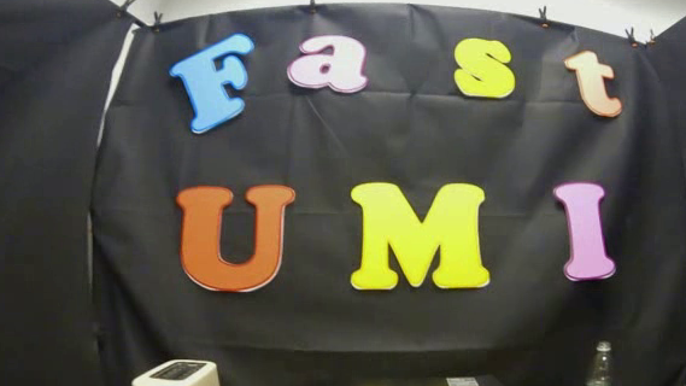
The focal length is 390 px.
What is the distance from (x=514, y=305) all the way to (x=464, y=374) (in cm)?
22.9

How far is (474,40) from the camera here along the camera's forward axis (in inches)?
41.45

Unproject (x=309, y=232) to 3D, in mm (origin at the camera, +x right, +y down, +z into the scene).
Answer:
(-84, 108, 941)

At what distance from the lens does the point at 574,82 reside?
99.7 centimetres

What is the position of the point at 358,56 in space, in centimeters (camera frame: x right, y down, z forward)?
(4.0, -46.6, 108.4)

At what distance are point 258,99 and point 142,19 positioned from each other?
715mm

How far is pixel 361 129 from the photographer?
3.348ft

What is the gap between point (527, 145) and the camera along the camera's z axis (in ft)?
3.083

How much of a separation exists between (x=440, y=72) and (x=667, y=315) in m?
1.043

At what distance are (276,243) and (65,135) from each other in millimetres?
692

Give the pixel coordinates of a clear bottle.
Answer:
(596, 378)

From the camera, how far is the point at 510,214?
2.968 ft

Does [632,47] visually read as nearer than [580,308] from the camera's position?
No

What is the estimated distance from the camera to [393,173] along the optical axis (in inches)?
38.15

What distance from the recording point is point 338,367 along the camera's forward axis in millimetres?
832

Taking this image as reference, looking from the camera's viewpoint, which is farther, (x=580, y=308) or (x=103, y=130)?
(x=103, y=130)

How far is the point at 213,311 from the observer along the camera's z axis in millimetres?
889

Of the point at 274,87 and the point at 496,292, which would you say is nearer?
the point at 496,292
